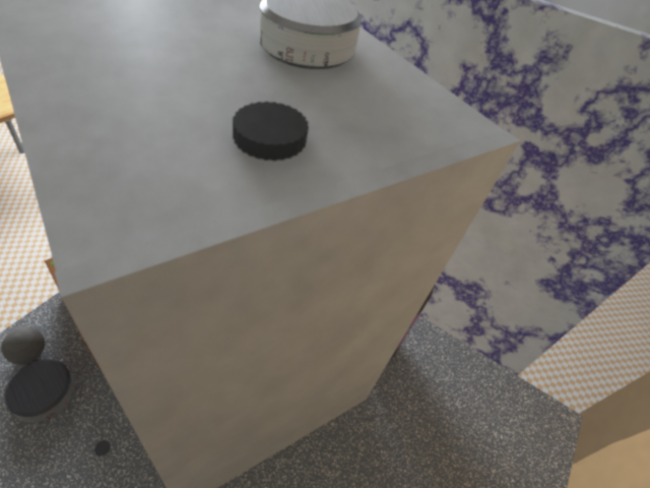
Prompt: How far does the ball near (22, 345) lie from the point of view of this shot? Measure in meters.
Response: Approx. 0.607 m

Prompt: Give an estimate of the distance between the point at (301, 235) and the ball near (22, 345). Measure in meters.
Response: Approx. 0.586 m

Prompt: Compared with the can near (309, 28), is the cap near (269, 130) closer to the camera? True or false?
Response: True

Prompt: What's the camera depth reading for the point at (36, 339)? Measure in meters.
Response: Approx. 0.622 m

Prompt: Of the two, the point at (321, 423) and the point at (41, 176), which one is farther back?
Response: The point at (321, 423)

Prompt: How far does the point at (68, 231) lie from the point of view of this shot? Measure in meters.
Response: Approx. 0.201 m

Prompt: how far away is the point at (62, 184) from the camera in this shot
Measure in meters.
Response: Approx. 0.220 m

Prompt: How far does the point at (301, 235) lie from the point of view of this shot? Measure in meters.
Response: Approx. 0.246 m

